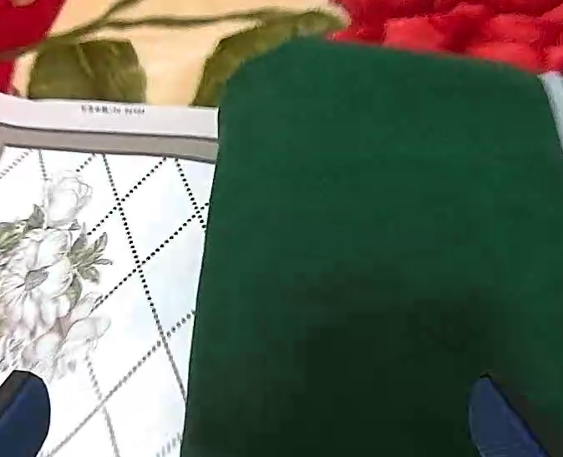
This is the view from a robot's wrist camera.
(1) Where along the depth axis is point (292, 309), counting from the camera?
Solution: Close to 27.5 cm.
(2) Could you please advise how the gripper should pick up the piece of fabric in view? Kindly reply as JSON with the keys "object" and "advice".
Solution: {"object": "fabric", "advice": "Pinch it gently near an edge, taking hold of all the layers if it should stay folded, and lift slowly so that it does not unfold or drag the surface beneath it."}
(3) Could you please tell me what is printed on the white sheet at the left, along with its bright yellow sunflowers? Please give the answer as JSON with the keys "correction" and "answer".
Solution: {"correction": "The printed flowers are not bright yellow sunflowers; they are pale, whitish blooms with muted greenish leaves.", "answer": "Along with the flowers, there is a diamond lattice of dotted lines."}
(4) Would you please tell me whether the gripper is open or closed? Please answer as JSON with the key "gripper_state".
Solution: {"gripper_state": "open"}
